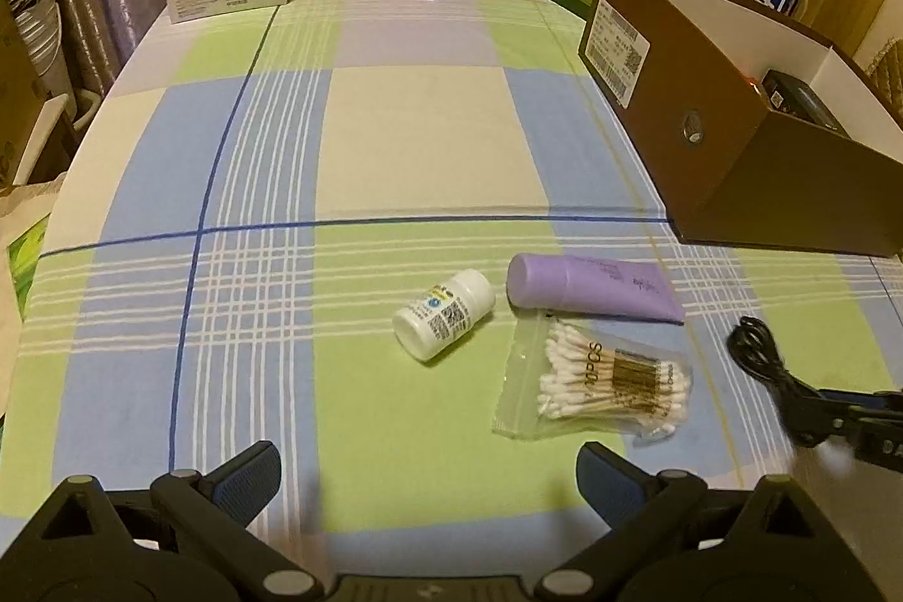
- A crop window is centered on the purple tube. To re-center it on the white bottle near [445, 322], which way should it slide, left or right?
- left
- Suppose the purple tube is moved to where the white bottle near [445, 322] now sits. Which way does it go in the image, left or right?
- left
